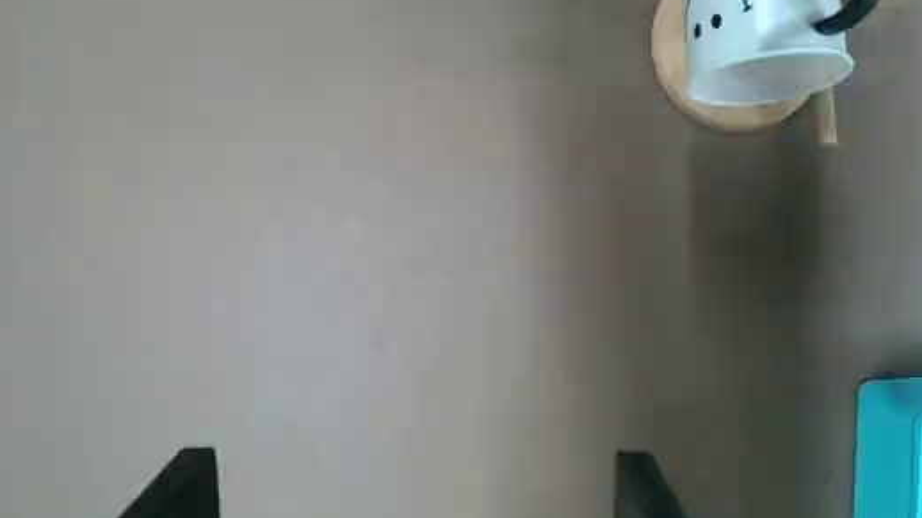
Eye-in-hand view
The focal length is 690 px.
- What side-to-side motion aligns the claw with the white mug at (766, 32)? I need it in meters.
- Just about 0.175 meters right.
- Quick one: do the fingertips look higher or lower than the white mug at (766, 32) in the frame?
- In the frame, the fingertips appear lower than the white mug at (766, 32).
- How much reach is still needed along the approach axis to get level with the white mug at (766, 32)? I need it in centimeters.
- Estimated 24.5 centimeters.
